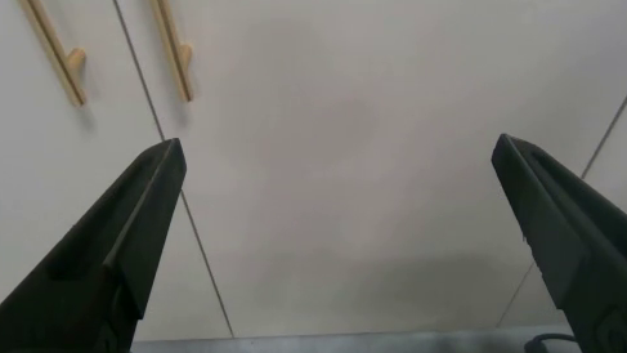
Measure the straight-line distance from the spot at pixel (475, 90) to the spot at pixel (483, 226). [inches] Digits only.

7.5

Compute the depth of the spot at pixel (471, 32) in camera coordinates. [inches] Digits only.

11.3

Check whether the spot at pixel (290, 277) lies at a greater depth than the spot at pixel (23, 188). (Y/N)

Y.

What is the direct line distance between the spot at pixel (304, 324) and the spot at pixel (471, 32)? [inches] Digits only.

18.5

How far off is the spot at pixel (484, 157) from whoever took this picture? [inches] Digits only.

14.9

